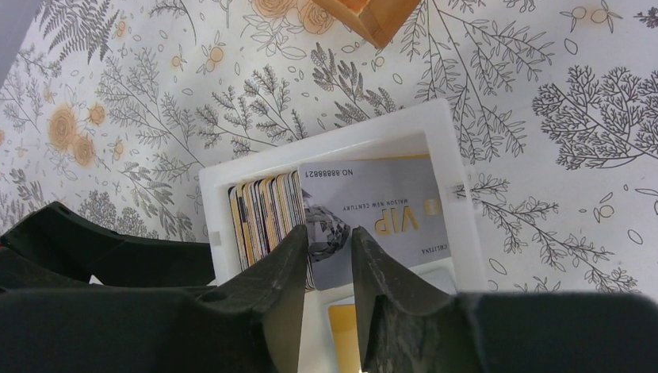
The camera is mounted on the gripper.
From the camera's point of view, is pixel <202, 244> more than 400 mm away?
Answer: No
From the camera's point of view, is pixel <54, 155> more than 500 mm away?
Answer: No
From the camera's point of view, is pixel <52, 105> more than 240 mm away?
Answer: Yes
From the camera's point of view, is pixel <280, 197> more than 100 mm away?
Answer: Yes
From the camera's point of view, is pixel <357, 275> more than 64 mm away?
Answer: Yes
